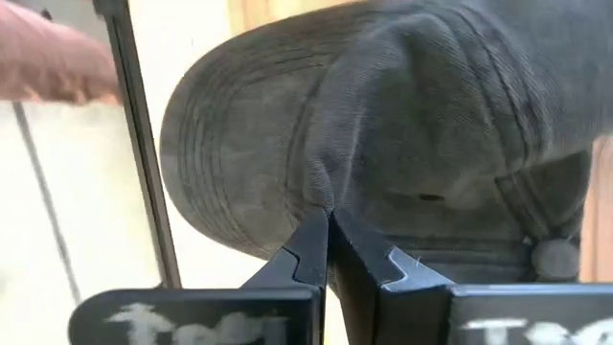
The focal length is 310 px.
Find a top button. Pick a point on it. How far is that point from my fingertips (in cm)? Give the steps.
Where the fingertips would meet: at (336, 226), depth ≈ 10.9 cm
Top button: at (556, 255), depth ≈ 13.4 cm
Ahead = object depth - fingertip depth = 13.4 - 10.9 = 2.5 cm
Right of the fingertips ≈ 9.9 cm
Down from the fingertips ≈ 1.7 cm
Straight-line distance = √(ahead² + right² + down²) = √(2.5² + 9.9² + 1.7²) = 10.4 cm
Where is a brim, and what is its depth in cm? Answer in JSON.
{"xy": [228, 128], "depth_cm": 14.7}
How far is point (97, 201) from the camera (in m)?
1.485
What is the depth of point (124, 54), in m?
0.198
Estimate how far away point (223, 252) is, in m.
0.222
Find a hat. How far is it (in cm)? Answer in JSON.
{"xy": [412, 113], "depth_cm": 12.9}
